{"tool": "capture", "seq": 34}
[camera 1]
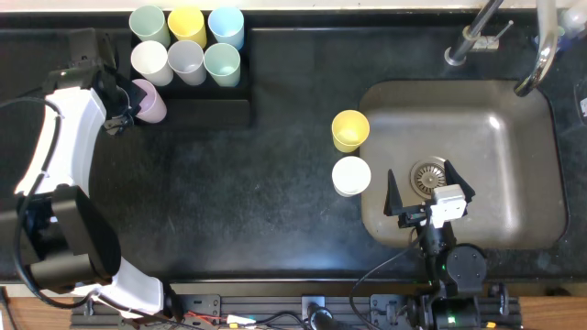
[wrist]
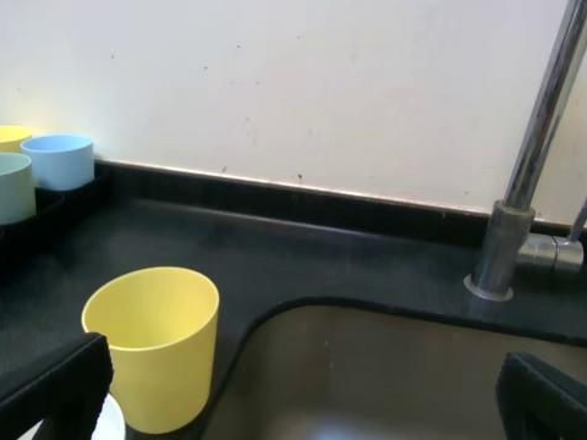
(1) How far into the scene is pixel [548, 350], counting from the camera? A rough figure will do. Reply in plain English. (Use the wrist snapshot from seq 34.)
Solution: 0.36 m or so.
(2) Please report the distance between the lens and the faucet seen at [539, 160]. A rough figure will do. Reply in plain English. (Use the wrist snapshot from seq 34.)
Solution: Looks like 0.36 m.
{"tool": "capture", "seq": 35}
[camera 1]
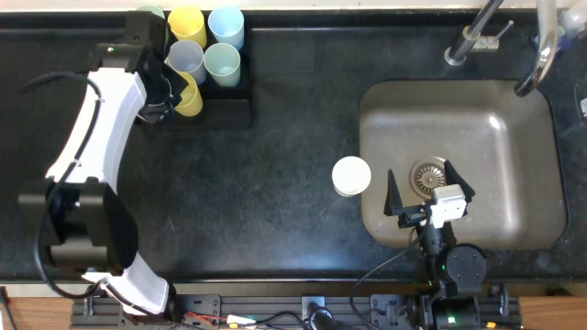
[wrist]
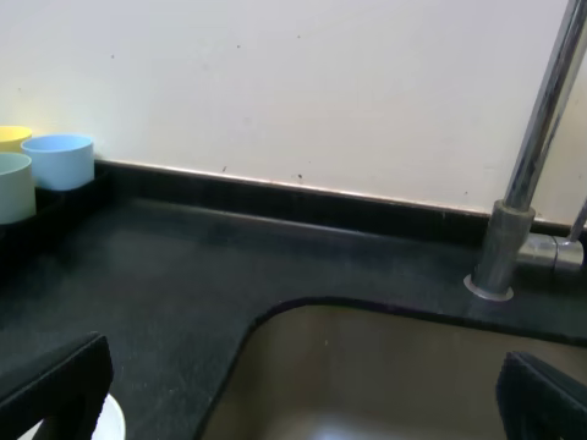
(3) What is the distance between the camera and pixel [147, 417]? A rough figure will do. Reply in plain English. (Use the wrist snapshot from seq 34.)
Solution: Approximately 0.24 m.
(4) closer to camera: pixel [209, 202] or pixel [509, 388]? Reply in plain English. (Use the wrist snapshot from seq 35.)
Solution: The closer one is pixel [509, 388].
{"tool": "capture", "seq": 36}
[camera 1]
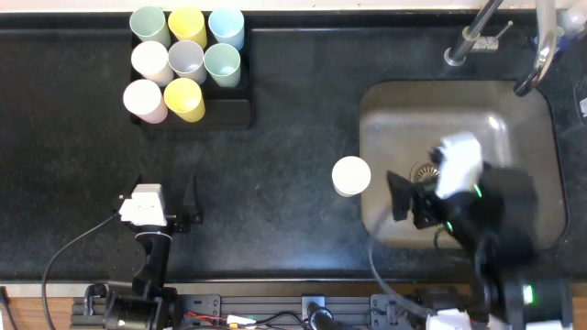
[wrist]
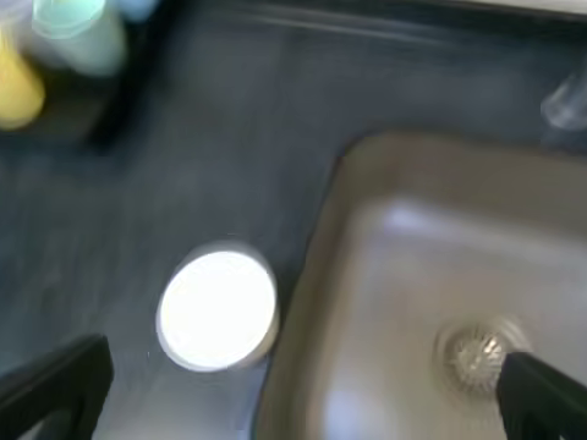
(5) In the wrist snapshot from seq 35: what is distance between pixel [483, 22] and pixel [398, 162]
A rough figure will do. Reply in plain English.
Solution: Best guess: 0.17 m.
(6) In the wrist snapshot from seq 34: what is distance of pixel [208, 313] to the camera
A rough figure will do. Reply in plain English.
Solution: I'd estimate 0.26 m.
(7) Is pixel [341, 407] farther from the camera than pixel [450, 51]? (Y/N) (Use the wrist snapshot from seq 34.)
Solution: N
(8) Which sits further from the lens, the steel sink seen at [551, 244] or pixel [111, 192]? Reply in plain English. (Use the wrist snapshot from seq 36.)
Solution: Pixel [111, 192] sits farther back.
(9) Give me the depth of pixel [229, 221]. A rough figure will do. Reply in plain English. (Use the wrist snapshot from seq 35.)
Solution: Around 0.52 m.
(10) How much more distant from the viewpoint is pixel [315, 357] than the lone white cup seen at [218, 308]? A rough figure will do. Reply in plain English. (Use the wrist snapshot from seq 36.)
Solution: Approximately 0.06 m.
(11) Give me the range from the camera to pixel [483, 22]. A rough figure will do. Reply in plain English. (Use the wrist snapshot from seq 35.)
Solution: Looks like 0.41 m.
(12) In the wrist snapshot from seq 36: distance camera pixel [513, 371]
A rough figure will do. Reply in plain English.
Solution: It's 0.09 m away.
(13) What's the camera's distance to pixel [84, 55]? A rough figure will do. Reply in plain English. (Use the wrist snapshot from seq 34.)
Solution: Pixel [84, 55] sits about 0.51 m away.
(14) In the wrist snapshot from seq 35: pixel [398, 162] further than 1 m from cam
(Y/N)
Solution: N
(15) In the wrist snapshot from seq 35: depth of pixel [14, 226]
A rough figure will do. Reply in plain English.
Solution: Looks like 0.40 m.
